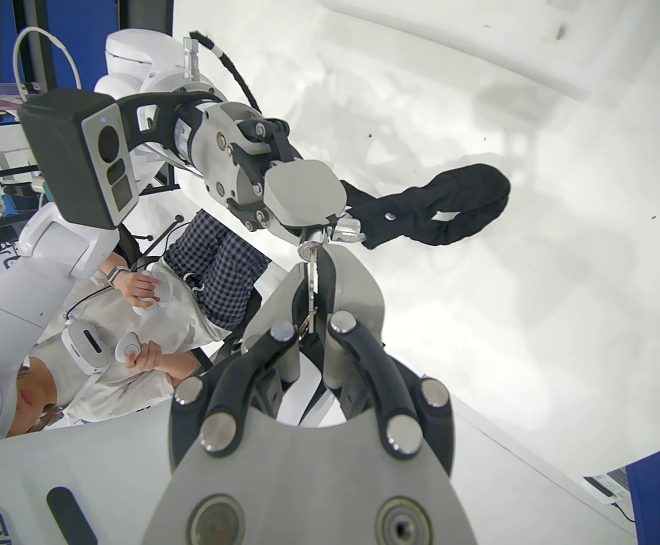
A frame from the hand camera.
range the silver key near (311, 291) to the point at (323, 229) - 5.7 cm
3D dist the point at (118, 60) to the point at (77, 397) - 82.1 cm
the silver key near (311, 291) camera distance - 10.9 cm
farther of the point at (77, 397) and the point at (184, 260) - The point at (184, 260)
the point at (436, 146) observed depth - 28.7 cm
greater camera distance (the point at (118, 60), the point at (436, 366)) - The point at (436, 366)
line length the point at (436, 366) to the point at (184, 260) - 82.0 cm
